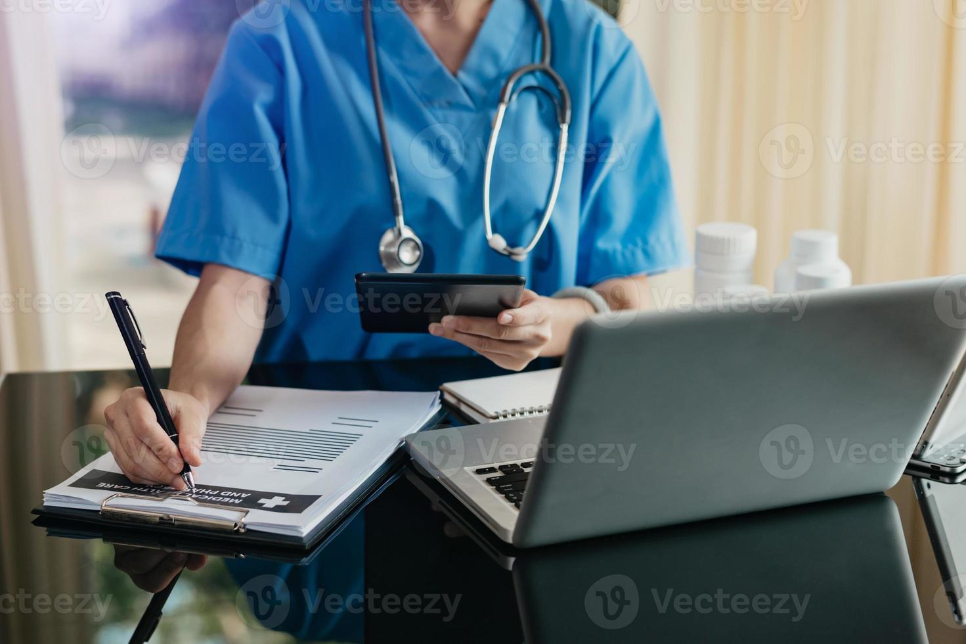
How long is the black pen at x=144, y=370, in centimetres?

13.4

How far from the camera would you say the black pen at x=144, y=370 is, in centimetres?

88.0

The clipboard — depth, in centimetres?

82.1

The white paper at x=272, y=455 is how far from the camera, in centimetres?

91.3

